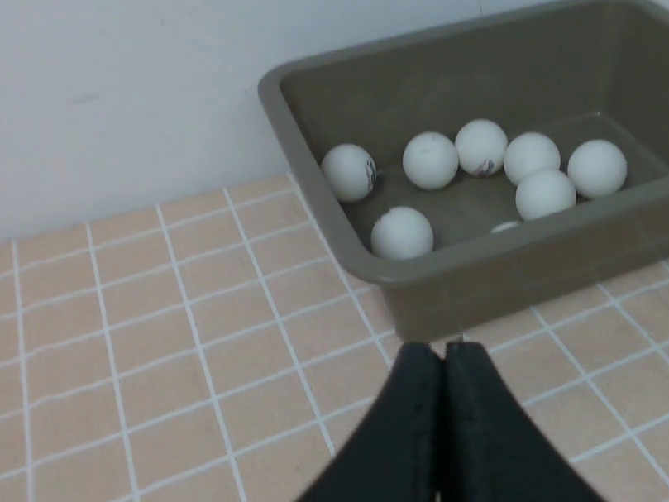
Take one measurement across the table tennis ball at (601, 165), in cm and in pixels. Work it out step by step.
True size ≈ 3.8 cm
Edge pixels: (572, 180), (623, 155)
Apparent size = sqrt((623 - 572)^2 + (180 - 155)^2) = 57 px
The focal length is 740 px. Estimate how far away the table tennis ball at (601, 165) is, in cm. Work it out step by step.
Depth = focal length * true size / apparent size = 740 * 3.8 / 57 = 49.3 cm
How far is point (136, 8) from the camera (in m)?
0.465
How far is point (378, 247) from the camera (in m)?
0.463
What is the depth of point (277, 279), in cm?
48.3
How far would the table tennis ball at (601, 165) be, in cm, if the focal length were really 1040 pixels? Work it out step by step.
Depth = focal length * true size / apparent size = 1040 * 3.8 / 57 = 69.3 cm
